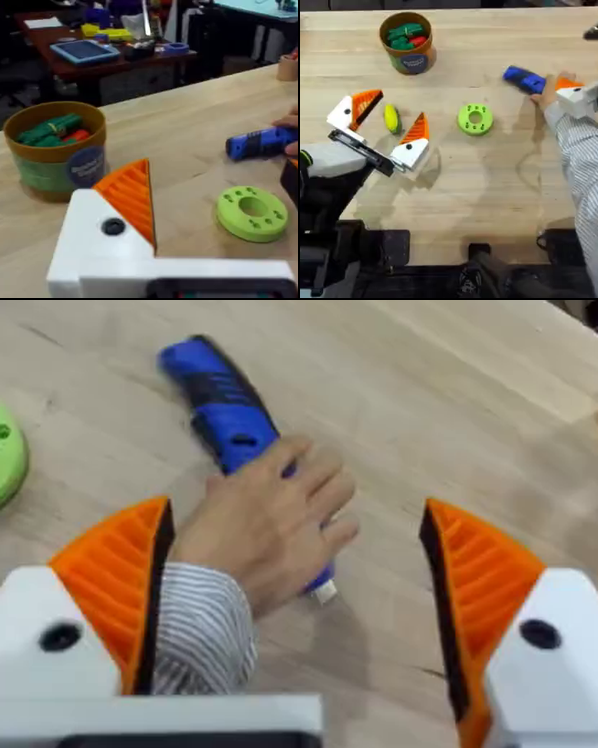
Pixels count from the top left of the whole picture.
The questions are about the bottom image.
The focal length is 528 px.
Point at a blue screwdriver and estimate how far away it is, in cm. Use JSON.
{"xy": [218, 397], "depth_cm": 32.2}
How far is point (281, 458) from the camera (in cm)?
31.3
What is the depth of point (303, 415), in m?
0.374
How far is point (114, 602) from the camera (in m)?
0.135
